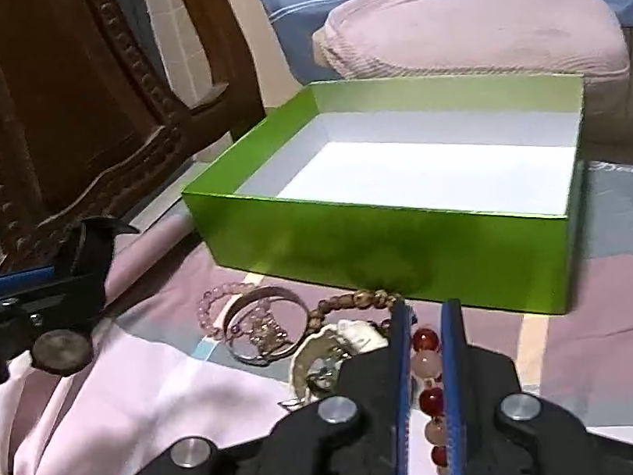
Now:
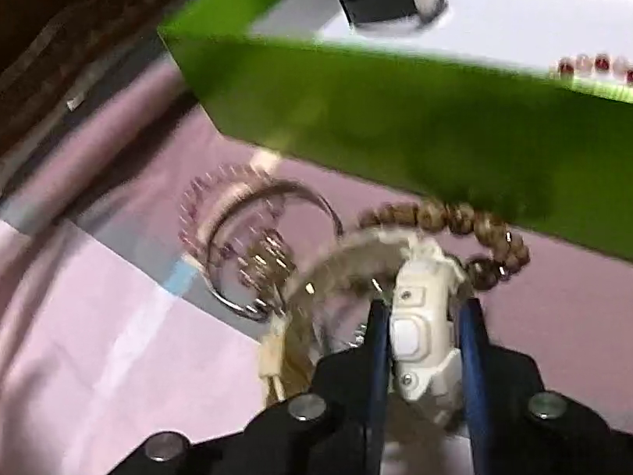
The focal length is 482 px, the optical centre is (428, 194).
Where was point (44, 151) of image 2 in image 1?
hidden
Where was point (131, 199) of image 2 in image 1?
[155, 307]
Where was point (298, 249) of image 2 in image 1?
[283, 325]
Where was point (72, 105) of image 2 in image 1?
hidden
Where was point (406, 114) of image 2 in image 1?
[343, 237]
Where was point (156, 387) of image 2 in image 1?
[195, 412]
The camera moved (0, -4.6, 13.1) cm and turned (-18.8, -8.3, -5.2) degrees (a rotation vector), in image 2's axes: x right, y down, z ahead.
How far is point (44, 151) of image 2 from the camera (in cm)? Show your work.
Same point in image 1: hidden, so can't triangulate
Estimated depth ≈ 20.5 cm
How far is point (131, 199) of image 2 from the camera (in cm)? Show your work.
Same point in image 1: (155, 307)
Lens distortion: too large to triangulate
Estimated depth ≈ 23.1 cm
